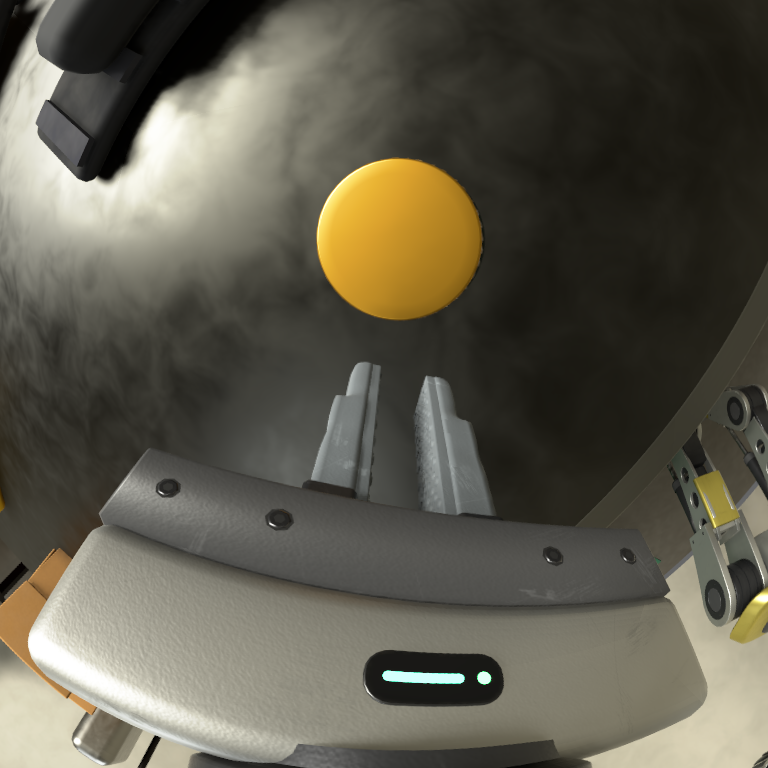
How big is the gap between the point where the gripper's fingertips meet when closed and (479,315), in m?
0.141

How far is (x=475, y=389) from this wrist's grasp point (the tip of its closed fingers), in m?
0.151

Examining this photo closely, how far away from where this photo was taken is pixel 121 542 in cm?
4.2

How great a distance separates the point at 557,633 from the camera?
0.044m

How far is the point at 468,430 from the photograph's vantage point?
11.7 cm

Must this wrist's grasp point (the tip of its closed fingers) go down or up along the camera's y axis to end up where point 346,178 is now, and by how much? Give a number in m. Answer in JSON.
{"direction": "up", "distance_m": 0.075}

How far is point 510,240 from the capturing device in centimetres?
24.1

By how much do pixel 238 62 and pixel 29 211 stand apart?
0.348 metres

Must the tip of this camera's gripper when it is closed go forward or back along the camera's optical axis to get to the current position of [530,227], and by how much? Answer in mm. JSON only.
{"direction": "forward", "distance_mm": 82}

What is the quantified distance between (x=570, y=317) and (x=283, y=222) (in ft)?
0.757

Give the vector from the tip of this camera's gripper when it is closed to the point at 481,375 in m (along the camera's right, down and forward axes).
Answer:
(0.070, -0.010, 0.130)

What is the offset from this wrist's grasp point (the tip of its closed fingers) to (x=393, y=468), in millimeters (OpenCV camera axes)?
(3, 73, 175)

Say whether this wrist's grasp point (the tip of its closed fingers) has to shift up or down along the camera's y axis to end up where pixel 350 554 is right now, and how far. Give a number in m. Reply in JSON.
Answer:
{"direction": "down", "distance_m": 0.024}

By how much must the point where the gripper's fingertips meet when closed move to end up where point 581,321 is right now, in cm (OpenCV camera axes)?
(14.5, -5.1, 10.1)

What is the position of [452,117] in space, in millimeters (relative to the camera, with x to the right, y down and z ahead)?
(48, -189, 213)

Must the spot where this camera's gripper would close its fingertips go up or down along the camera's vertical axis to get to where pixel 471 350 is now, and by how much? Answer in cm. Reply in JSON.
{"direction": "up", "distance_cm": 2.8}

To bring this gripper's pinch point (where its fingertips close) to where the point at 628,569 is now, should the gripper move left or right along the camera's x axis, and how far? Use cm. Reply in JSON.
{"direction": "right", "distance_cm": 4.4}

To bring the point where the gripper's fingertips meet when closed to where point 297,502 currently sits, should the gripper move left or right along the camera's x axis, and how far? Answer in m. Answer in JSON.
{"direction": "left", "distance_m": 0.021}

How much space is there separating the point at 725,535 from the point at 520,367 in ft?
2.216

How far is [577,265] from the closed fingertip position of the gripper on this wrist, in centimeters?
18.5
